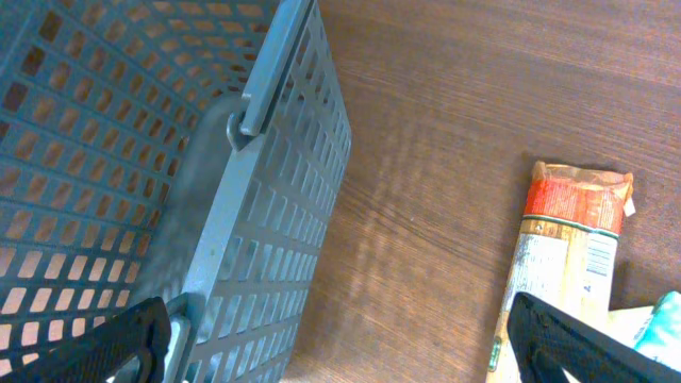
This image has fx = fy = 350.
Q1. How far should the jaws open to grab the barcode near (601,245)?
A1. roughly 1.0in

